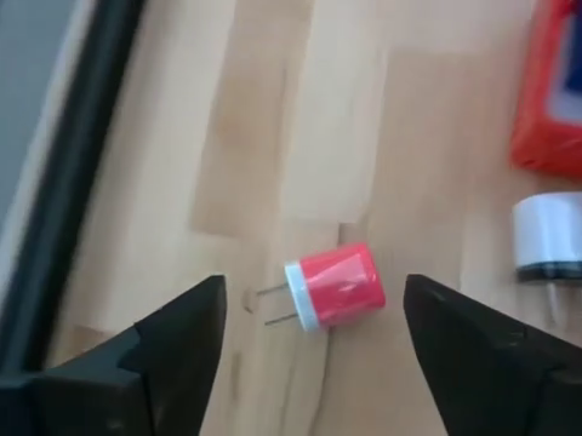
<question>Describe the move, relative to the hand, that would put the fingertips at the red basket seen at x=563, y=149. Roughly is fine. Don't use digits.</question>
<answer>ten centimetres to the right, then three centimetres up, then six centimetres forward</answer>
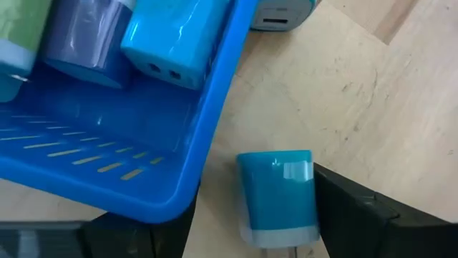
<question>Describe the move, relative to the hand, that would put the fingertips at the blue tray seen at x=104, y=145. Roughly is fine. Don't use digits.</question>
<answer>six centimetres to the left, then two centimetres up, then one centimetre back</answer>
